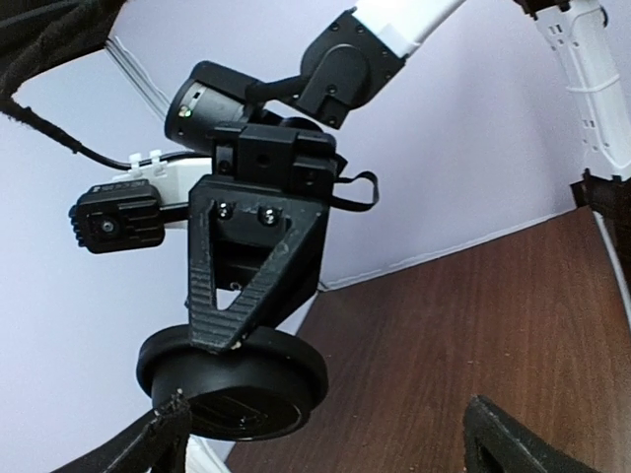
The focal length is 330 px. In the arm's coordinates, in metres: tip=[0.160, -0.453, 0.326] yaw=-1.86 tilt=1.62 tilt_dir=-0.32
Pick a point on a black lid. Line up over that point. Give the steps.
Black lid: pixel (232, 382)
Where the gripper would land: below the image
Gap right in the image ≈ -0.024 m
Gap up in the image ≈ 0.012 m
Image right, in the arm's axes = (cos(yaw), sin(yaw)) = (cos(-1.86), sin(-1.86)) = (-0.285, -0.958)
Image up, in the arm's axes = (-sin(yaw), cos(yaw)) = (0.958, -0.285)
Move = gap right × image right + gap up × image up = -0.024 × (-0.285, -0.958) + 0.012 × (0.958, -0.285) = (0.018, 0.020) m
Target = tip + move = (0.160, -0.453) + (0.018, 0.020) = (0.178, -0.433) m
Length of the move = √(0.018² + 0.020²) = 0.027 m
Lined up to begin with (within 0.02 m)? 0.027 ≥ 0.02, so no
